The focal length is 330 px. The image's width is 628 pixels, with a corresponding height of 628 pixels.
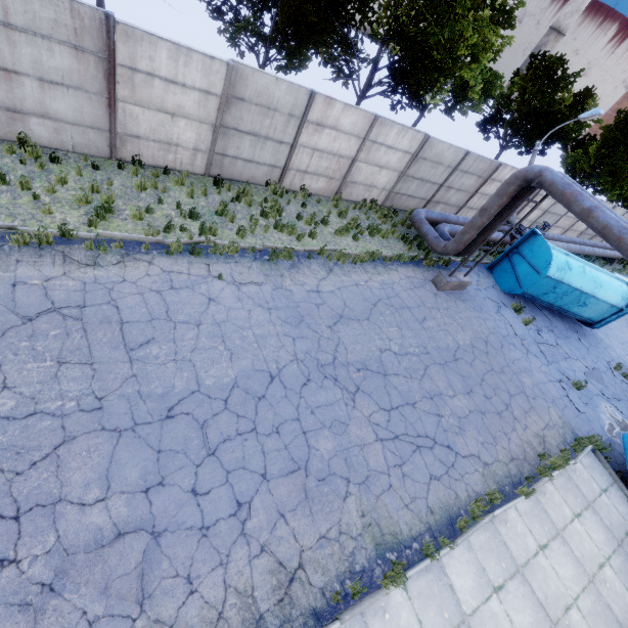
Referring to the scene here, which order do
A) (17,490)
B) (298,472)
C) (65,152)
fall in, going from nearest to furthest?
(17,490), (298,472), (65,152)

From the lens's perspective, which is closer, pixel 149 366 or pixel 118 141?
pixel 149 366

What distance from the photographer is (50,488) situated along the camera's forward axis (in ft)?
16.1

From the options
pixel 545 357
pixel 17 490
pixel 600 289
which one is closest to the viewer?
pixel 17 490

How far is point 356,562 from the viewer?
19.7ft

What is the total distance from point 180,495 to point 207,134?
10.4 m

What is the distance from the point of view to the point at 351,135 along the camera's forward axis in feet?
41.9

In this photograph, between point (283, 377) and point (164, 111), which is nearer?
point (283, 377)

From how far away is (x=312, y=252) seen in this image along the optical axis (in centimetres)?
1109

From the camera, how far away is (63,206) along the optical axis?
27.5ft

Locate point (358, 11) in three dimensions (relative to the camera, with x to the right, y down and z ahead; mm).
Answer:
(1625, -11062, 11936)

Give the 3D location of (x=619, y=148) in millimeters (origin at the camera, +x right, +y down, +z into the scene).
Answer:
(22398, -12140, 24112)

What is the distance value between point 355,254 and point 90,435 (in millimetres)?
9892

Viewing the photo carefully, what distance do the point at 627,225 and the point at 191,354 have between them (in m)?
11.8

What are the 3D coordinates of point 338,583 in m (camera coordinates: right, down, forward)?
(0.41, 4.64, 5.67)

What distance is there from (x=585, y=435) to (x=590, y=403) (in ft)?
7.09

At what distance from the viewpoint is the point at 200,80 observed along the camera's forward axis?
935cm

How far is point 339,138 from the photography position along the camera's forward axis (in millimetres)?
12683

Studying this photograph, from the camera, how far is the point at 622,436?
11.1 metres

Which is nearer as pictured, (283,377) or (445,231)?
(283,377)

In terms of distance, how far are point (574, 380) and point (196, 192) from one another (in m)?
15.9

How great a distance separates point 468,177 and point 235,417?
669 inches

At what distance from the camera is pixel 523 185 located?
36.2 feet
